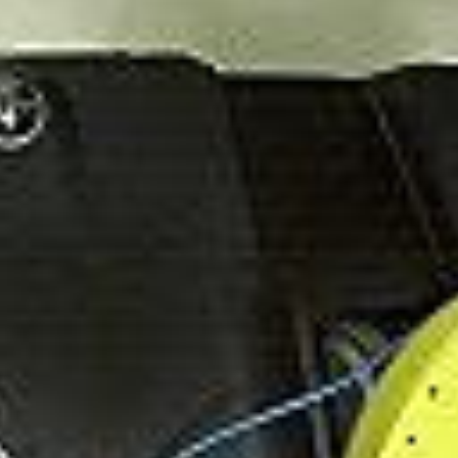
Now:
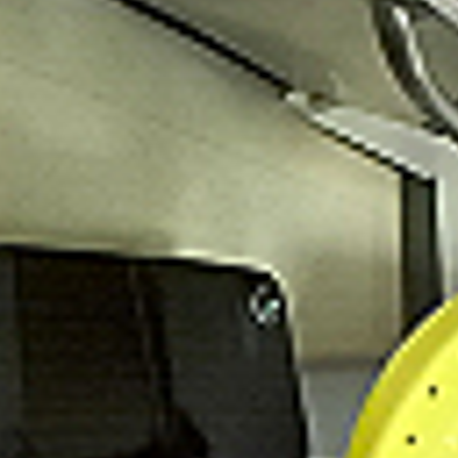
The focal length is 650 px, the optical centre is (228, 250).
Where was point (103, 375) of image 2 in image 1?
[354, 208]
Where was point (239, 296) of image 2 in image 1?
out of view
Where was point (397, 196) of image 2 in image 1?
out of view
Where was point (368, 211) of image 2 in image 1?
out of view
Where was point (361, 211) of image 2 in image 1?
out of view
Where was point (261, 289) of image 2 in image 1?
out of view
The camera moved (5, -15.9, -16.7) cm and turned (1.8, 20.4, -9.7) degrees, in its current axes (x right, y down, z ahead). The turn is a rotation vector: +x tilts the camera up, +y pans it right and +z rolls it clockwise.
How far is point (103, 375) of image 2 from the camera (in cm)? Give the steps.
Same point in image 1: (354, 208)
Lens distortion: small
With the camera's turn undone = (354, 208) rotated by (-1.8, -20.4, 9.7) degrees = (125, 231)
Disparity in y = 231 − 375 = -144 px
Pixels from centre = 231 − 250 = -19 px
Depth = (focal length × move down − pixels from centre × move ahead) ÷ disparity = (650 × (-15.9) − (-19) × (-16.7)) ÷ (-144) = (-10335 − 317.3) ÷ (-144) = -10652.3 ÷ (-144) = 74.0 cm
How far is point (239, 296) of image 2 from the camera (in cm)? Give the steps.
Same point in image 1: out of view, so can't triangulate
Depth by eye ≈ 87.3 cm
